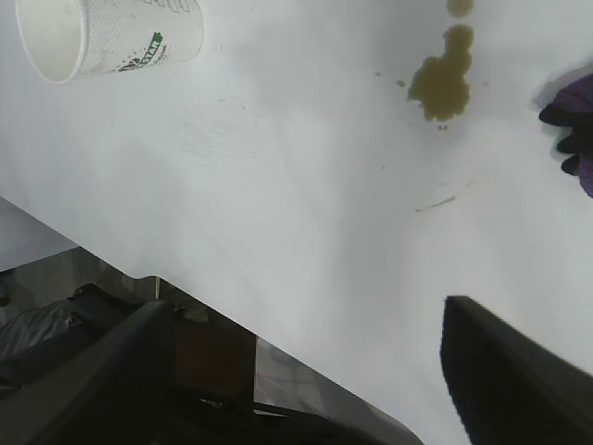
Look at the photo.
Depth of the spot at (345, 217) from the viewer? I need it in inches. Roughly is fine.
14
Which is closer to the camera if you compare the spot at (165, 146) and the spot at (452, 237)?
spot at (452, 237)
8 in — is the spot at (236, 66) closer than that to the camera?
no
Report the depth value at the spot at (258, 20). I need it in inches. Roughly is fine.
14
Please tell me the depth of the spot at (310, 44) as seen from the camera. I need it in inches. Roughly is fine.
13
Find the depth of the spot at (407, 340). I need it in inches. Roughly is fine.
14
